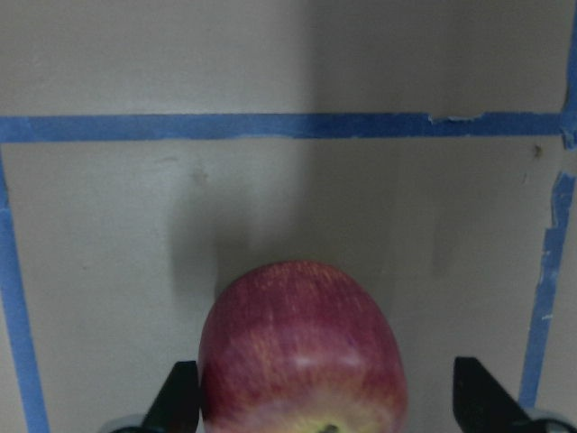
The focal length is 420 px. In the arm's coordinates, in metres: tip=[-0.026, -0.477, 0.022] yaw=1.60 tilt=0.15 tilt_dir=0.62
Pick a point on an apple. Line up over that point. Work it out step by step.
Apple: at (299, 356)
Going straight down, the gripper lands at: (323, 368)
Offset right in the image ≈ -0.011 m
Offset up in the image ≈ 0.025 m
Image right, in the arm's axes = (cos(yaw), sin(yaw)) = (cos(1.60), sin(1.60)) = (-0.029, 1.000)
Image up, in the arm's axes = (-sin(yaw), cos(yaw)) = (-1.000, -0.029)
Move = offset right × image right + offset up × image up = -0.011 × (-0.029, 1.000) + 0.025 × (-1.000, -0.029) = (-0.025, -0.012) m
New position = tip + move = (-0.026, -0.477) + (-0.025, -0.012) = (-0.051, -0.489) m
Length of the move = √((-0.025)² + (-0.012)²) = 0.028 m
Lined up before the move (within 0.02 m)? 0.028 ≥ 0.02, so no
